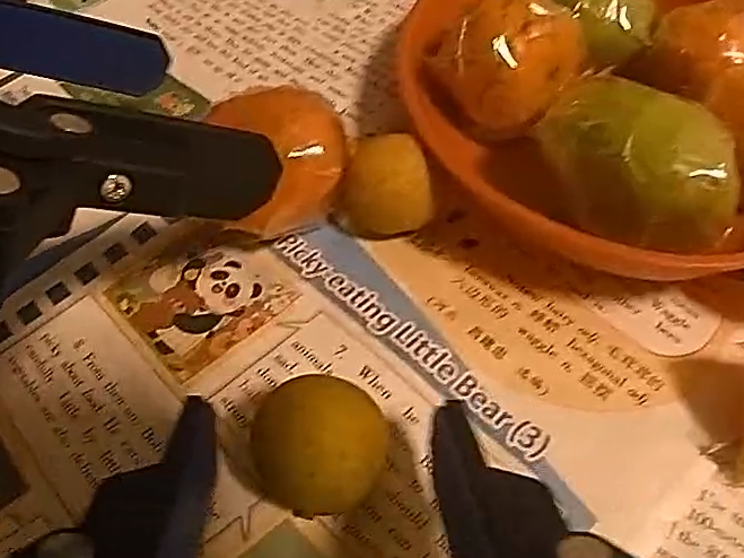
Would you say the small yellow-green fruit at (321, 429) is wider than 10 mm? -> yes
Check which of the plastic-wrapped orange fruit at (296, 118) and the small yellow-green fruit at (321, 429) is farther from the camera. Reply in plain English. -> The plastic-wrapped orange fruit, by depth.
